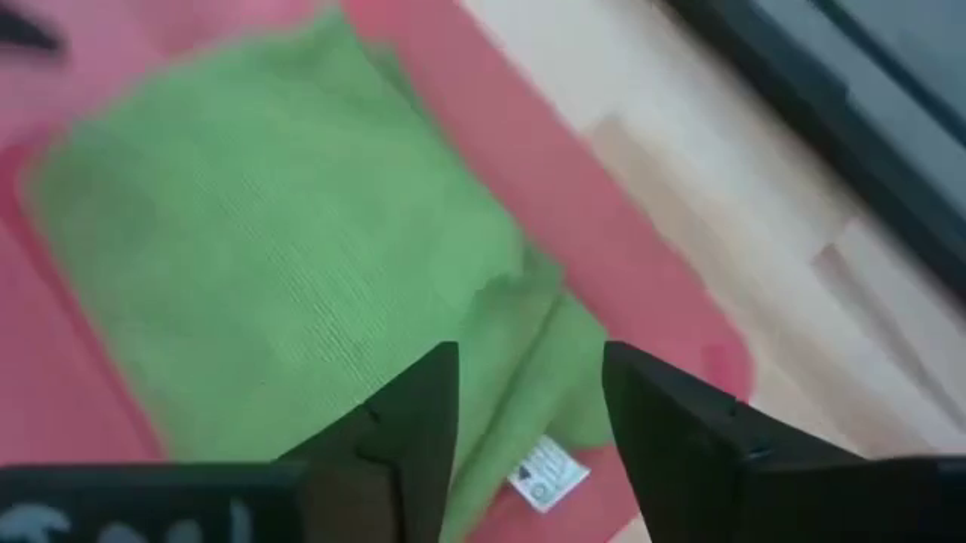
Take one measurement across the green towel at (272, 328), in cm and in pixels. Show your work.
Physical size ≈ 15.4 cm
Opposite edges: (147, 411), (485, 188)
Size in the image = √((485 - 147)² + (411 - 188)²) = 405 px
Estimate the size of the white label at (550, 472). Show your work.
Physical size ≈ 2.2 cm
Opposite edges: (527, 500), (567, 452)
Size in the image = √((567 - 527)² + (500 - 452)²) = 62 px
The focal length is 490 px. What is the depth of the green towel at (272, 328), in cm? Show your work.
Depth = focal length · physical size / size in the image = 490 · 15.4 / 405 = 18.6 cm
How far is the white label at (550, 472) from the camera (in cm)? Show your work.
Depth = focal length · physical size / size in the image = 490 · 2.2 / 62 = 17.4 cm
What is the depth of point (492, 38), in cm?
24.5
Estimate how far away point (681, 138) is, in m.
0.243
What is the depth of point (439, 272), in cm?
19.1
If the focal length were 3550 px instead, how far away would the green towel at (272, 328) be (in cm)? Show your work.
Depth = focal length · physical size / size in the image = 3550 · 15.4 / 405 = 135.0 cm
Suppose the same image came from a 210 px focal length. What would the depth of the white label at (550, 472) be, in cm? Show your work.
Depth = focal length · physical size / size in the image = 210 · 2.2 / 62 = 7.5 cm
